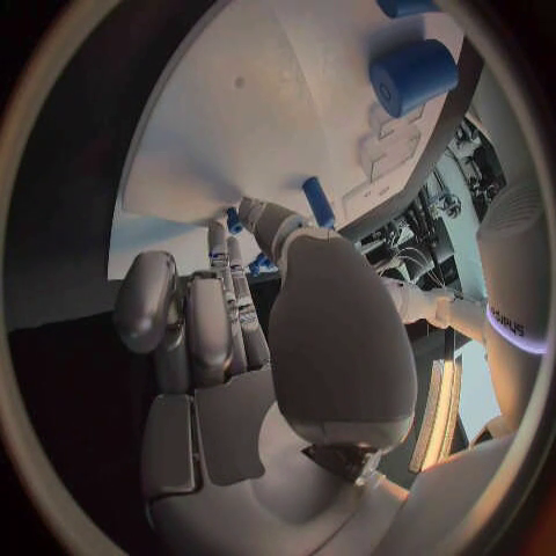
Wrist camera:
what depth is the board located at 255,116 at 6.4 centimetres
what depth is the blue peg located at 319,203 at 11.8 centimetres
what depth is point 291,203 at 15.3 centimetres
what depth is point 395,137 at 9.7 centimetres
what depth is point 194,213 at 10.4 centimetres
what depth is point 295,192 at 13.8 centimetres
